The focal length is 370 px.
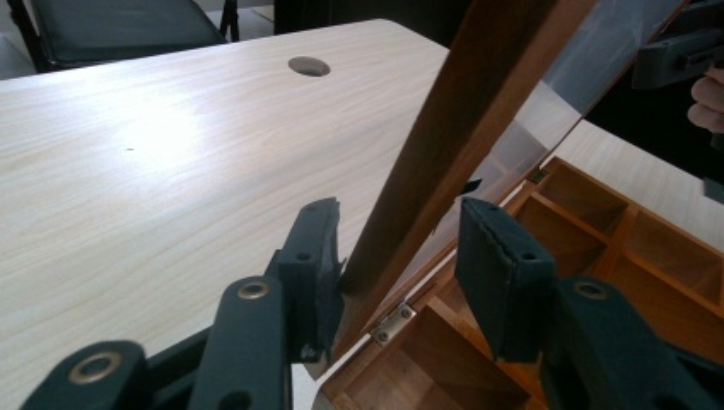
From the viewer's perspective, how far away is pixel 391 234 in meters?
0.074

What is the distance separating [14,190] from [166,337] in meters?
0.149

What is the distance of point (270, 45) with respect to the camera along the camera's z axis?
0.455m

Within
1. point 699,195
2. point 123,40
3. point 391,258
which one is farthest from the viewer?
point 123,40

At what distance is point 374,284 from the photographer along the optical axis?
0.271 ft

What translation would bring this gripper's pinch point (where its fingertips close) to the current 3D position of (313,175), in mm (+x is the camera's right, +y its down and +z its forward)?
(-49, -32, 189)

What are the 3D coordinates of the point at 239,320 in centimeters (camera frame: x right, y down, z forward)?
(-2.0, 1.9, 6.0)

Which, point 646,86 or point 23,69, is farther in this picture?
point 23,69

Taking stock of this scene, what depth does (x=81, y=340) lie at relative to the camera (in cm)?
18.1

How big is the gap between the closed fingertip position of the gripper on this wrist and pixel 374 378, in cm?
11.5

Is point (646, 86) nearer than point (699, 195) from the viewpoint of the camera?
Yes

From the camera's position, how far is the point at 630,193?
0.381m

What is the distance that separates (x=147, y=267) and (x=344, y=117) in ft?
0.745

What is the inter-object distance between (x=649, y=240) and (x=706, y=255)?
0.102ft

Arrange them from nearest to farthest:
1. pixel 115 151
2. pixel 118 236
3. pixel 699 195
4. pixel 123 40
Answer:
pixel 118 236
pixel 115 151
pixel 699 195
pixel 123 40

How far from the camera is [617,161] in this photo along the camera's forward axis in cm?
42.7

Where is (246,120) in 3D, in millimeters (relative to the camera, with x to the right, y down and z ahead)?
(-105, -77, 336)

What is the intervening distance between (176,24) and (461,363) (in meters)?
1.082

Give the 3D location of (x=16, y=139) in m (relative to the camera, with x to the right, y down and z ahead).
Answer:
(-0.248, -0.047, 0.264)

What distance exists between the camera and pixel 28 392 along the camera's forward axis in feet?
0.533

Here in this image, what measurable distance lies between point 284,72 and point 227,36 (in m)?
0.721

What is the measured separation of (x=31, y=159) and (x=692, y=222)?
1.869 ft

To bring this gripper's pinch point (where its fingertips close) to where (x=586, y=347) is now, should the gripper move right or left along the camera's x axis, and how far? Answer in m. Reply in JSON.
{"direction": "right", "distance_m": 0.023}

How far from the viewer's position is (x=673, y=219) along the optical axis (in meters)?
0.363

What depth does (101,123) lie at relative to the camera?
11.56 inches

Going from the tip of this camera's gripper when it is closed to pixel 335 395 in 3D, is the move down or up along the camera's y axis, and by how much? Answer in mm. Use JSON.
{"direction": "down", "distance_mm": 63}

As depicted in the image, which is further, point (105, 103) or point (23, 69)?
point (23, 69)
